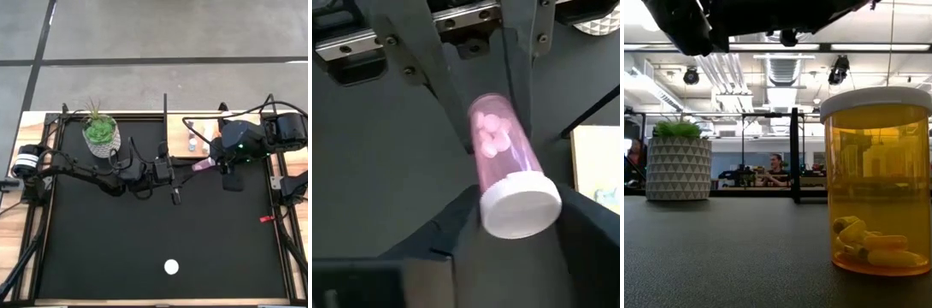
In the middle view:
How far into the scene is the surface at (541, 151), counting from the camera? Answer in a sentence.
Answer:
Measured from the camera, the surface at (541, 151) is 42.5 cm away.
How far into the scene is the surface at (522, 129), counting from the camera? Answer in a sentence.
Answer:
Measured from the camera, the surface at (522, 129) is 11.2 cm away.
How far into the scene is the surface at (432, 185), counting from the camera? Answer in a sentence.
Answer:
Measured from the camera, the surface at (432, 185) is 41.1 cm away.
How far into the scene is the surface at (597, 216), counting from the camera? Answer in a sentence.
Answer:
Measured from the camera, the surface at (597, 216) is 7.3 cm away.
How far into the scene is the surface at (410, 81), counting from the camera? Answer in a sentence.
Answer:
Measured from the camera, the surface at (410, 81) is 17.2 cm away.
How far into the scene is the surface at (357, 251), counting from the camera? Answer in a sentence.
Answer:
Measured from the camera, the surface at (357, 251) is 39.1 cm away.
